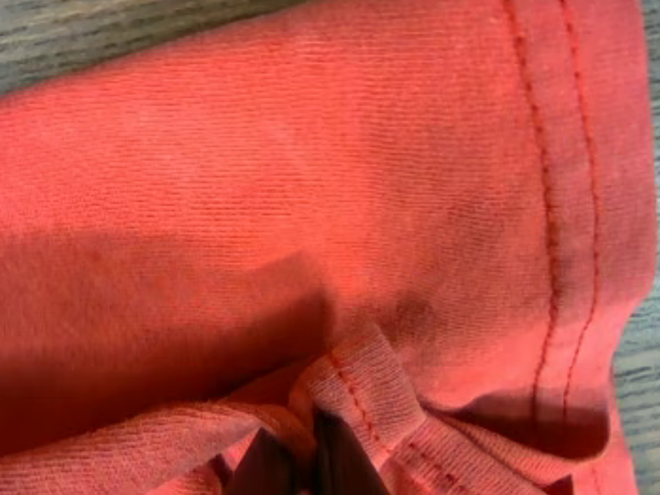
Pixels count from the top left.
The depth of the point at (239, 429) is 10.6 cm.
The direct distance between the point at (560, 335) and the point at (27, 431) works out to 10.0 cm.
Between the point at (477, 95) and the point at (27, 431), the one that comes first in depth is the point at (477, 95).
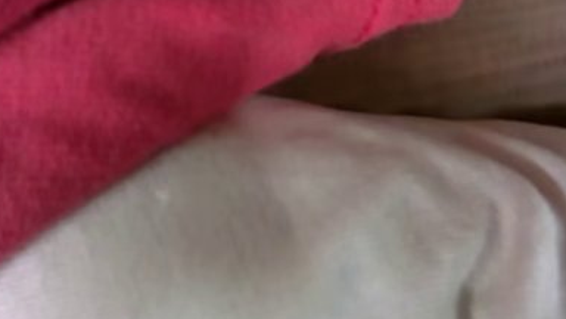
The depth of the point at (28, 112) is 6.7 cm.
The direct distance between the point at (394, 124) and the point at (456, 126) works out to 1.2 cm.
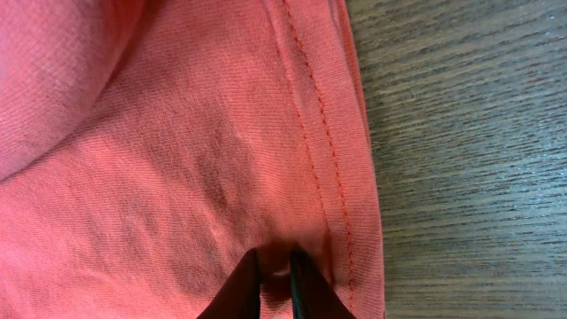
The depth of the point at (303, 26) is 6.8 cm.
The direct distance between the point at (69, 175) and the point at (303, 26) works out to 9.4 cm.
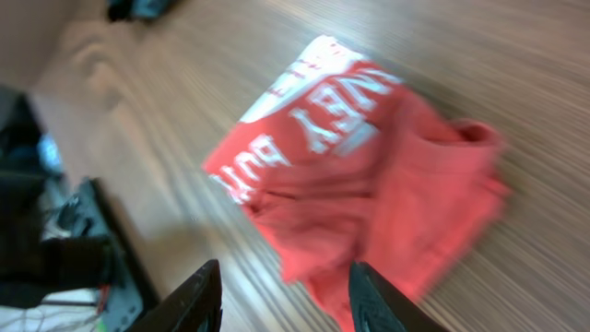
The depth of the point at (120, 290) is 34.6 cm.
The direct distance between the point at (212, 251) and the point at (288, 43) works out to 24.5 cm.
